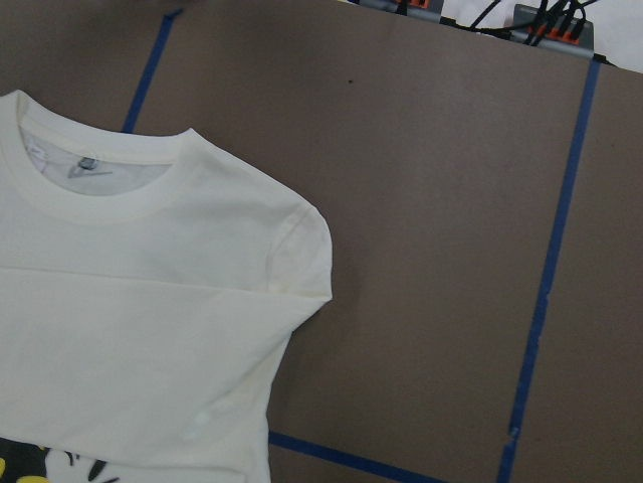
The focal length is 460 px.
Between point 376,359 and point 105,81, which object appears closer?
point 376,359

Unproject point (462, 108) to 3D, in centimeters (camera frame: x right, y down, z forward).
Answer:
(12.9, -12.1, 42.7)

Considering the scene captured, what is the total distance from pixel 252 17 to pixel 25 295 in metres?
0.325

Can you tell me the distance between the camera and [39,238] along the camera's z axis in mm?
410

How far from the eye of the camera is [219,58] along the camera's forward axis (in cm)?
43.8

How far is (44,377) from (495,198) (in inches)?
16.38

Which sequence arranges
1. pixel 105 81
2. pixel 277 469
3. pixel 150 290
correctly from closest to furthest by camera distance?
pixel 277 469, pixel 150 290, pixel 105 81

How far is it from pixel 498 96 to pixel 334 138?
157 millimetres

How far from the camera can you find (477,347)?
0.391m

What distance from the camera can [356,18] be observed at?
0.443 m

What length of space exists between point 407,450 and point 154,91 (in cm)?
38.8

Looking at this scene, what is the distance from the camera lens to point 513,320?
0.395 meters

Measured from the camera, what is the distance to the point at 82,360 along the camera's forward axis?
15.40 inches

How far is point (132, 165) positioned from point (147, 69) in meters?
0.094

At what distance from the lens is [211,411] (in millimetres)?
383

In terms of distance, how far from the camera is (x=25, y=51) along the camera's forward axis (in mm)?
442

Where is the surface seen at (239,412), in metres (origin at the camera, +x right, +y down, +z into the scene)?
(-0.068, 0.142, 0.383)

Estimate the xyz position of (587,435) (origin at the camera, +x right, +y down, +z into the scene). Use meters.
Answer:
(0.216, 0.159, 0.378)

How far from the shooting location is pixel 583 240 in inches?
15.94

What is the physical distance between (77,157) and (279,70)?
201mm

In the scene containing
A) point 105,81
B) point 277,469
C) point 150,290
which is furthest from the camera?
point 105,81

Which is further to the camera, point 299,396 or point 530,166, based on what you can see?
point 530,166
